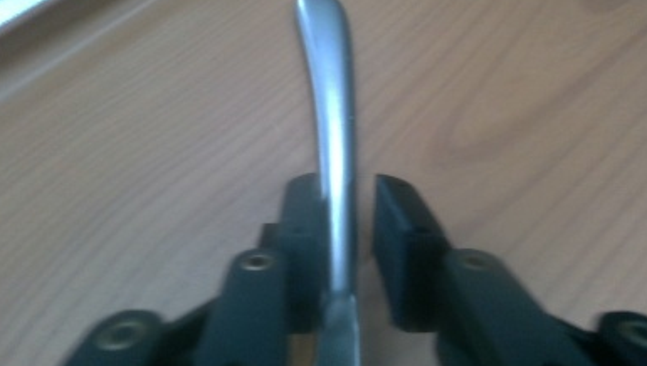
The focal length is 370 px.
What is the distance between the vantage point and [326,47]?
0.372ft

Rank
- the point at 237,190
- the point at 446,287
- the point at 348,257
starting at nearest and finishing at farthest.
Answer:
the point at 446,287 → the point at 348,257 → the point at 237,190

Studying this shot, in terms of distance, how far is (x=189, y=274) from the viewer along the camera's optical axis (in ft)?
0.344

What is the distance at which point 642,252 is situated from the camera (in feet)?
0.411

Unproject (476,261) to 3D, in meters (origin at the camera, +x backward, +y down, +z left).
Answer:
(-0.071, 0.015, -0.029)

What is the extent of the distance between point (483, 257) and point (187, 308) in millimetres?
79

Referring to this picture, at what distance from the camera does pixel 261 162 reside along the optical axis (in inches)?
4.60

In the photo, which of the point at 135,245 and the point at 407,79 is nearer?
the point at 135,245

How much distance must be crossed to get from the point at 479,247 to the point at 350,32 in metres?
0.086

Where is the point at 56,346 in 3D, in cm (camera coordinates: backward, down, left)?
(-9.6, 4.5, 7.3)

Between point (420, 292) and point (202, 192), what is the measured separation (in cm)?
7.1

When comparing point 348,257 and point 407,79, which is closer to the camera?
point 348,257

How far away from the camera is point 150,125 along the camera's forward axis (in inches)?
4.54

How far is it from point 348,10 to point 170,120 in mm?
77

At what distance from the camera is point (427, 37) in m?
0.138

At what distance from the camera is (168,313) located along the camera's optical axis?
0.102m

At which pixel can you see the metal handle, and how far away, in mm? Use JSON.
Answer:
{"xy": [330, 140], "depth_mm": 107}

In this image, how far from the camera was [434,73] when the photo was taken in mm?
134
